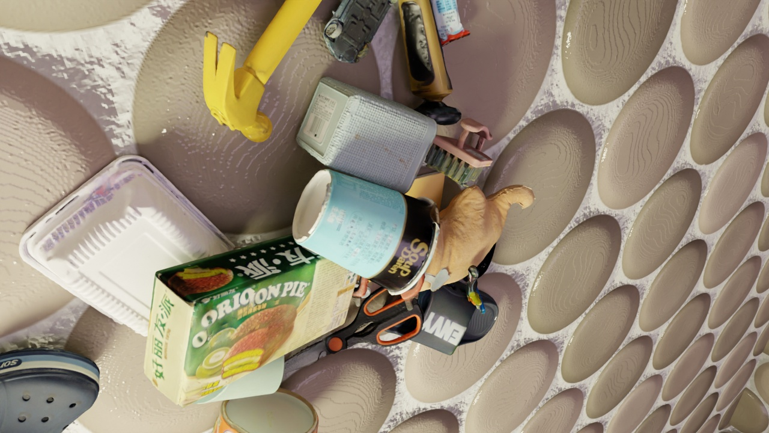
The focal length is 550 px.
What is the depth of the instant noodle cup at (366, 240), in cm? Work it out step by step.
Edges: (295, 209), (434, 252)
Physical span across the view ≈ 14.7 cm
Apparent span = √((434 - 295)² + (252 - 209)²) = 145 px
Distance = focal length × physical span / apparent span = 550 × 14.7 / 145 = 55.8 cm
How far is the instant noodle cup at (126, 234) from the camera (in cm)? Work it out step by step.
Edges: (34, 223), (147, 335)
Physical span across the view ≈ 15.2 cm
Apparent span = √((147 - 34)² + (335 - 223)²) = 159 px
Distance = focal length × physical span / apparent span = 550 × 15.2 / 159 = 52.6 cm
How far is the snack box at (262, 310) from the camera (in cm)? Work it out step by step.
Edges: (147, 377), (354, 274)
Physical span across the view ≈ 23.9 cm
Apparent span = √((354 - 147)² + (377 - 274)²) = 231 px
Distance = focal length × physical span / apparent span = 550 × 23.9 / 231 = 56.9 cm
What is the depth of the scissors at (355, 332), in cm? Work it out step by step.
Edges: (286, 356), (422, 314)
Physical span across the view ≈ 19.1 cm
Apparent span = √((422 - 286)² + (356 - 314)²) = 142 px
Distance = focal length × physical span / apparent span = 550 × 19.1 / 142 = 74.0 cm
